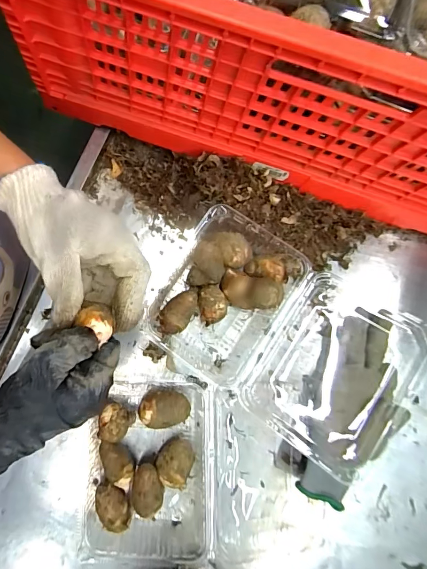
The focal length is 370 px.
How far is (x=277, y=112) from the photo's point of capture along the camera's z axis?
349 mm

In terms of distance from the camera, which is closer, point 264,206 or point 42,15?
point 42,15

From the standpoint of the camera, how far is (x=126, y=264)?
9.94 inches

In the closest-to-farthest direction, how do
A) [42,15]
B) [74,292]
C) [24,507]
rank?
[74,292] < [42,15] < [24,507]

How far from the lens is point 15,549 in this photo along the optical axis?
41.0 cm

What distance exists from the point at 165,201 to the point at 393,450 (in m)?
0.389

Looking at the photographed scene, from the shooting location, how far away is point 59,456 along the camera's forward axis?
16.54 inches

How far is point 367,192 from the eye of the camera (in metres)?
0.448

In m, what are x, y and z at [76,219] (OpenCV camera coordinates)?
(-0.100, -0.048, 0.242)

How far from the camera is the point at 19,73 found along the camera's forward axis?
4.460ft

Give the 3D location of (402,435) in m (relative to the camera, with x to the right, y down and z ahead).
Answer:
(0.203, 0.165, 0.490)

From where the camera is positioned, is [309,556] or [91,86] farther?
[309,556]

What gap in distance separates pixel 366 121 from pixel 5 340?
0.434m

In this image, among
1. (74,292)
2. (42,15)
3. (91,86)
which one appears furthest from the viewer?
(91,86)

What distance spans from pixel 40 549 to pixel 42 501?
0.052 m

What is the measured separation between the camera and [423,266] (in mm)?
517

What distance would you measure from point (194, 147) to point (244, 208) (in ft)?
0.308

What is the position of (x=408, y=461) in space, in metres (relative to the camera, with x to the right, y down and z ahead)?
(0.207, 0.192, 0.488)

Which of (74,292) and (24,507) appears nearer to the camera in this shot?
(74,292)

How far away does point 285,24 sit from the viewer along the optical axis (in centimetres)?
24.4

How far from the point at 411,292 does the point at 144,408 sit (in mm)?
355

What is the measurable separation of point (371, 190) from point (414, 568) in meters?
0.414

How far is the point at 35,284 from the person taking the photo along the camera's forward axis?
42.1cm
